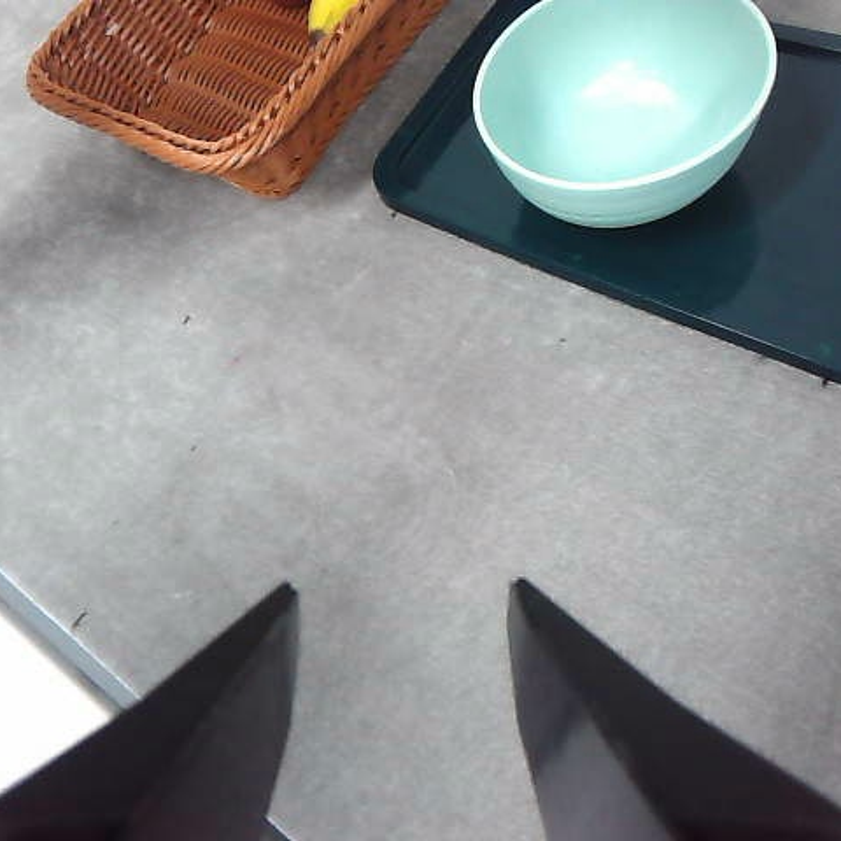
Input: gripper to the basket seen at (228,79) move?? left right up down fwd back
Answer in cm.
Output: 10.4 centimeters to the left, 9.0 centimeters up, 41.9 centimeters forward
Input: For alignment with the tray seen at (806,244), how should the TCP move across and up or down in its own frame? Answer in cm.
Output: 16.7 centimeters to the right, 2.1 centimeters up
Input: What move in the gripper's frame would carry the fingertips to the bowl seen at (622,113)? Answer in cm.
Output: 10.5 centimeters to the right, 7.1 centimeters up, 29.8 centimeters forward
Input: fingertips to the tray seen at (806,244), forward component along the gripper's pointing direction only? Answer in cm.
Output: 22.7 centimeters
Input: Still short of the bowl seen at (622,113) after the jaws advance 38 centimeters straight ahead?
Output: no
